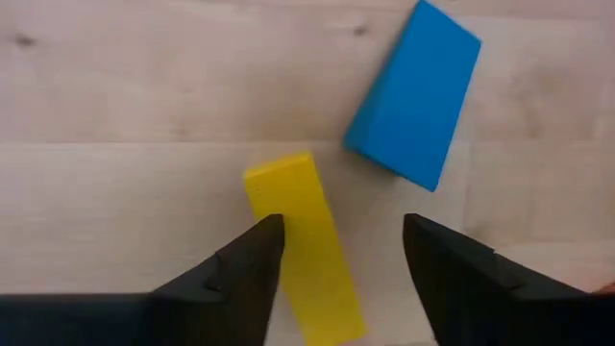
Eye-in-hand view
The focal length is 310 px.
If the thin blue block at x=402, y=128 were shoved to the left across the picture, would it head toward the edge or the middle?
the middle
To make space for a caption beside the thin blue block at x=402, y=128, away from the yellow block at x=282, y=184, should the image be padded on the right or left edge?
right
